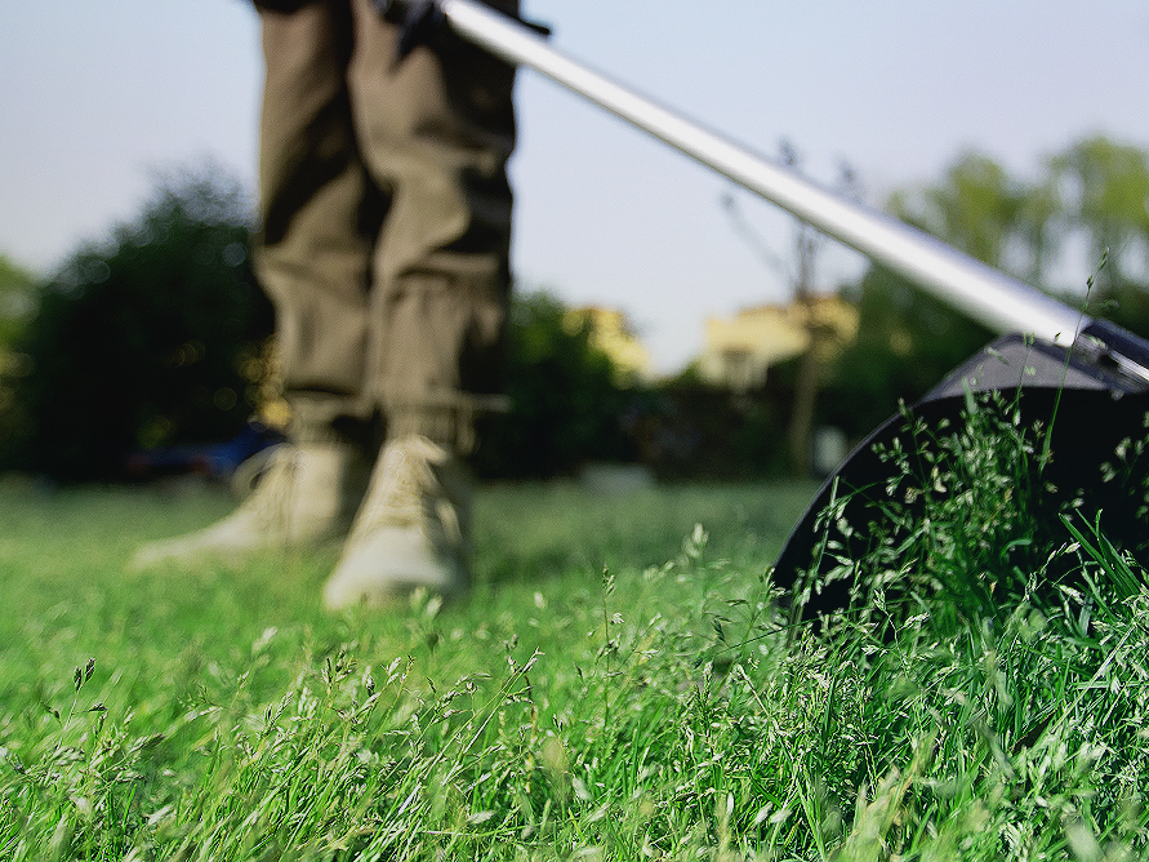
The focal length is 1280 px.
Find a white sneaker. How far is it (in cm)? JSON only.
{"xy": [275, 506], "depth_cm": 138.4}
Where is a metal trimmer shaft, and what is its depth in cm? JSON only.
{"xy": [926, 260], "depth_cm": 83.8}
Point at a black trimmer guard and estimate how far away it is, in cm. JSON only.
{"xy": [1076, 470], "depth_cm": 73.2}
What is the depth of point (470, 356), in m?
1.167
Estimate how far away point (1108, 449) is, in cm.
74.1
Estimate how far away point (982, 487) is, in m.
0.671
